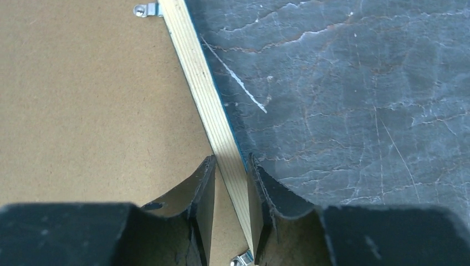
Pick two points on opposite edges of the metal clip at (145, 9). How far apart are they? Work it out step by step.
Real span ≈ 1.7 cm
Edges: (133, 10), (160, 9)
Apparent span = √((160 − 133)² + (10 − 9)²) = 27 px
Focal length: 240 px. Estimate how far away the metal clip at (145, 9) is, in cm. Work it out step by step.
Distance = focal length × real span ÷ apparent span = 240 × 1.7 ÷ 27 = 15.1 cm
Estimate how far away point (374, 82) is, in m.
0.162
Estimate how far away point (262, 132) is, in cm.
16.5
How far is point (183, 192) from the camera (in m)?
0.087
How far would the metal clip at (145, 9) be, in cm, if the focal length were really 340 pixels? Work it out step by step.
Distance = focal length × real span ÷ apparent span = 340 × 1.7 ÷ 27 = 21.4 cm
